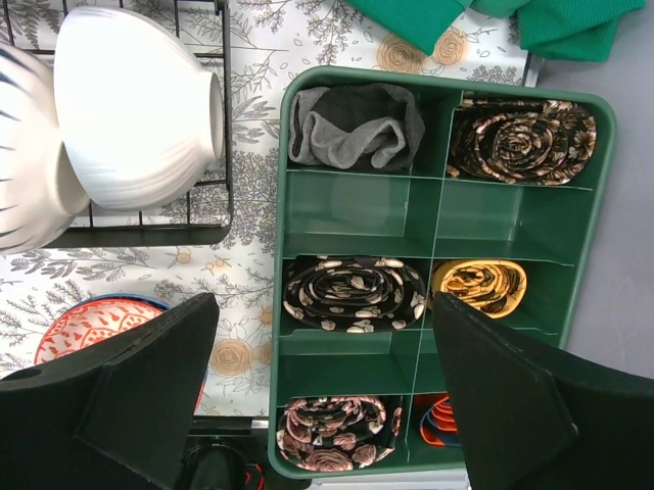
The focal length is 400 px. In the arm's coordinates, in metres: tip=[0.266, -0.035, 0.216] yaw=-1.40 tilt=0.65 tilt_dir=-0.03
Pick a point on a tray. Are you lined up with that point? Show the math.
Tray: at (425, 216)
Going straight down, the gripper lands at: (290, 215)
Gap right in the picture ≈ 0.103 m
Gap up in the picture ≈ 0.004 m
Picture right, in the arm's axes = (cos(yaw), sin(yaw)) = (cos(-1.40), sin(-1.40)) = (0.170, -0.985)
Picture up, in the arm's axes = (-sin(yaw), cos(yaw)) = (0.985, 0.170)
Move = gap right × picture right + gap up × picture up = 0.103 × (0.170, -0.985) + 0.004 × (0.985, 0.170) = (0.021, -0.101) m
New position = tip + move = (0.266, -0.035) + (0.021, -0.101) = (0.287, -0.136) m
Distance to move = √(0.021² + (-0.101)²) = 0.103 m
Lined up (within 0.02 m)? 0.103 ≥ 0.02, so no
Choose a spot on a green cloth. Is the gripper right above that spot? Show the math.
Green cloth: at (559, 30)
Going straight down, the gripper lands at: (290, 215)
Gap right in the picture ≈ 0.195 m
Gap up in the picture ≈ 0.141 m
Picture right, in the arm's axes = (cos(yaw), sin(yaw)) = (cos(-1.40), sin(-1.40)) = (0.170, -0.985)
Picture up, in the arm's axes = (-sin(yaw), cos(yaw)) = (0.985, 0.170)
Move = gap right × picture right + gap up × picture up = 0.195 × (0.170, -0.985) + 0.141 × (0.985, 0.170) = (0.172, -0.168) m
New position = tip + move = (0.266, -0.035) + (0.172, -0.168) = (0.438, -0.203) m
Distance to move = √(0.172² + (-0.168)²) = 0.240 m
Lined up (within 0.02 m)? 0.240 ≥ 0.02, so no
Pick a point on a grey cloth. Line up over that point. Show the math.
Grey cloth: at (345, 127)
Going straight down, the gripper lands at: (290, 215)
Gap right in the picture ≈ 0.039 m
Gap up in the picture ≈ 0.071 m
Picture right, in the arm's axes = (cos(yaw), sin(yaw)) = (cos(-1.40), sin(-1.40)) = (0.170, -0.985)
Picture up, in the arm's axes = (-sin(yaw), cos(yaw)) = (0.985, 0.170)
Move = gap right × picture right + gap up × picture up = 0.039 × (0.170, -0.985) + 0.071 × (0.985, 0.170) = (0.077, -0.026) m
New position = tip + move = (0.266, -0.035) + (0.077, -0.026) = (0.343, -0.061) m
Distance to move = √(0.077² + (-0.026)²) = 0.081 m
Lined up already (within 0.02 m)? 0.081 ≥ 0.02, so no
